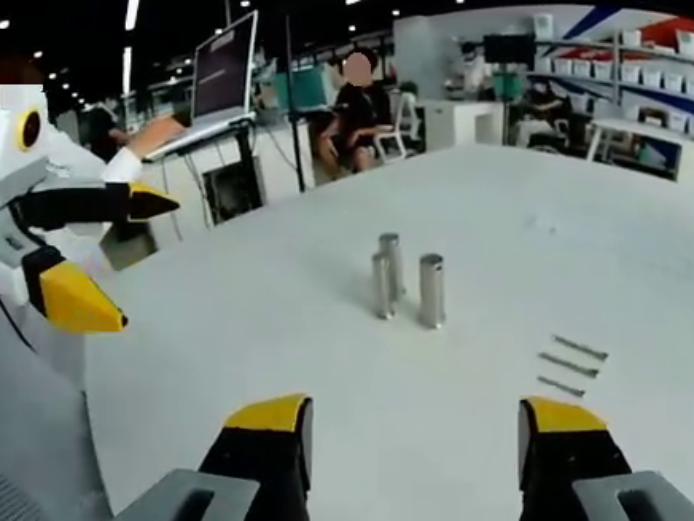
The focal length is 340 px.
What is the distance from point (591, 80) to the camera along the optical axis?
3372mm

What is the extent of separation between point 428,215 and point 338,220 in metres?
0.143

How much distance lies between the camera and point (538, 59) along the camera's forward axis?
390.1cm

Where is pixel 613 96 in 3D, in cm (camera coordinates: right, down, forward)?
(362.2, -232.3, 319.3)

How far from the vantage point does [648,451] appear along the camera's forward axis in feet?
0.407

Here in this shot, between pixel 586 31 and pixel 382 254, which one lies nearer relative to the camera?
pixel 382 254

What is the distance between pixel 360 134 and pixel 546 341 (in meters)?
2.219

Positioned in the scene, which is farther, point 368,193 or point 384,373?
point 368,193

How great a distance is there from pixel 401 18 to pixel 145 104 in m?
4.496

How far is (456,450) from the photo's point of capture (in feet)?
0.581

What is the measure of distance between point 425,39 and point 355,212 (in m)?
5.924

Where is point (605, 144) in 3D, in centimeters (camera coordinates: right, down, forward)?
(309.6, -143.3, 304.3)

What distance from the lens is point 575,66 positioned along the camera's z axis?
347.6 centimetres

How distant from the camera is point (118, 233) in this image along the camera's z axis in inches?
119.63

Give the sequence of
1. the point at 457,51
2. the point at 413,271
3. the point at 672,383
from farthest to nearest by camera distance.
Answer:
the point at 457,51, the point at 413,271, the point at 672,383

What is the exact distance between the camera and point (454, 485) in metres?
0.156

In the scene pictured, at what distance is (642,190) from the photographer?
53.6 cm

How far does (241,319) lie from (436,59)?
237.21 inches

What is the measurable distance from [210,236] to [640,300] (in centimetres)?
61.5

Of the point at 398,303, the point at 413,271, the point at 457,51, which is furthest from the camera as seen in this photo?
the point at 457,51

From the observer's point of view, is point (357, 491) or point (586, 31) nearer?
point (357, 491)

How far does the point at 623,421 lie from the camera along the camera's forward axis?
0.153 m

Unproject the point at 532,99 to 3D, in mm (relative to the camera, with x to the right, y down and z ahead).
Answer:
(2619, -2362, 3962)
